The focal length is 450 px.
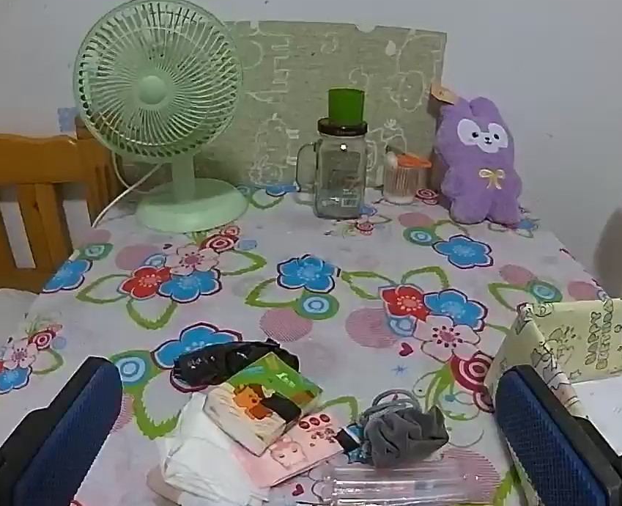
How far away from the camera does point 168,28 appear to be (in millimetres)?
451

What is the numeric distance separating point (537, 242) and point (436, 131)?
0.837 feet

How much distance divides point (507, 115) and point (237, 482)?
735 millimetres

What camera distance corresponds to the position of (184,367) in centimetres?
35.4

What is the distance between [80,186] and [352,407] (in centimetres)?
66.0

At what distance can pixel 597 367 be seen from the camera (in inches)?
13.11

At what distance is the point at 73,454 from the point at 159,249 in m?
0.51

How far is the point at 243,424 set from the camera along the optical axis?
27.9 cm

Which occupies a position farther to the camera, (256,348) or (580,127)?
(580,127)

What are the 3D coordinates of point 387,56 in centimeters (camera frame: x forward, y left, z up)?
(68.5, -12.7, 32.2)

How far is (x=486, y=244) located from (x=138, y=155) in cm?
48.8

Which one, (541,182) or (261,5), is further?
(541,182)

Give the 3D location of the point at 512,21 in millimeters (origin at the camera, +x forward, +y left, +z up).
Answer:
(651, -351, 396)

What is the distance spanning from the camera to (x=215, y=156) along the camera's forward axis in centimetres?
75.5

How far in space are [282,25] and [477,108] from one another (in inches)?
13.75

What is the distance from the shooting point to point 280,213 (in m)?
0.68

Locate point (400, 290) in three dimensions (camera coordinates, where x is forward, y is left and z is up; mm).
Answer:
(504, -101, -42)

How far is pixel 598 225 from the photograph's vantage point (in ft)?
2.79

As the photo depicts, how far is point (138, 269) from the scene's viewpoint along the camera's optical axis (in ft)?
1.72

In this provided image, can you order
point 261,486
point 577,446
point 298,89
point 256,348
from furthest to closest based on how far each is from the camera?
point 298,89 > point 256,348 > point 261,486 > point 577,446

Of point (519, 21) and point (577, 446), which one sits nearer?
point (577, 446)

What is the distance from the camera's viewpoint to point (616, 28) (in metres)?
0.65

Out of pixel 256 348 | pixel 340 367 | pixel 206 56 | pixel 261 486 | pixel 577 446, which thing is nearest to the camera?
pixel 577 446
